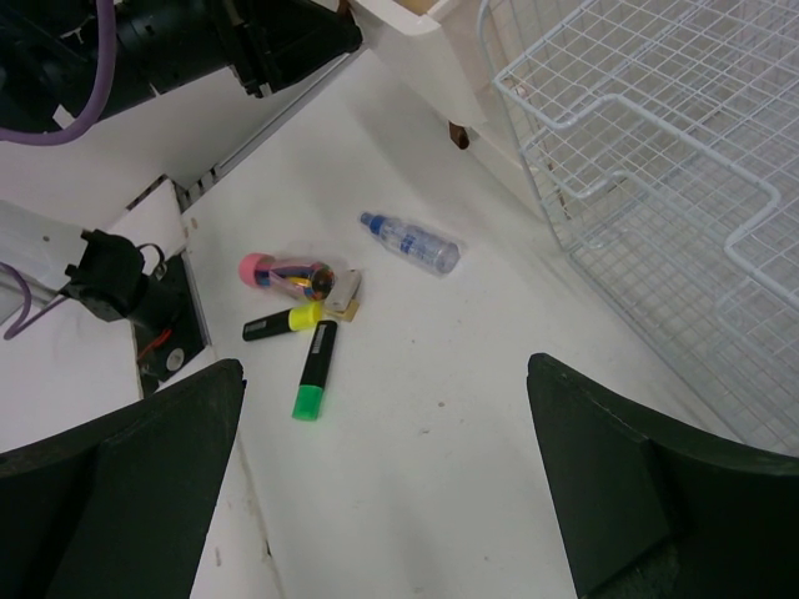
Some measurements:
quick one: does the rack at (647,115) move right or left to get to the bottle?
left
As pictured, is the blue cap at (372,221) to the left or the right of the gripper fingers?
left
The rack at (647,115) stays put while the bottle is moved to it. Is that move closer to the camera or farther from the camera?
closer
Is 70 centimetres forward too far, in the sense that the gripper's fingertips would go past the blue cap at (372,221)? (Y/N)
Y
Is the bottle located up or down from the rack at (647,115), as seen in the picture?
down
